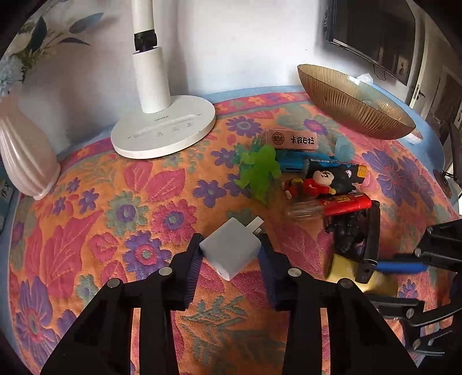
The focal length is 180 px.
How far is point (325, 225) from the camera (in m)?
0.137
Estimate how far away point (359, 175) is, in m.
0.159
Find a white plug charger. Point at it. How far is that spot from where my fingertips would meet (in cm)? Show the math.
Where the fingertips would meet: at (228, 239), depth ≈ 13.1 cm
White plug charger: at (233, 245), depth ≈ 10.2 cm
Forward = object depth - fingertip depth = 10.2 - 13.1 = -2.9 cm
Right of the fingertips ≈ 0.3 cm
Down from the fingertips ≈ -0.4 cm
Straight-line distance = sqrt(forward^2 + right^2 + down^2) = sqrt((-2.9)^2 + 0.3^2 + (-0.4)^2) = 2.9 cm
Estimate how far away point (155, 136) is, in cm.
19.4
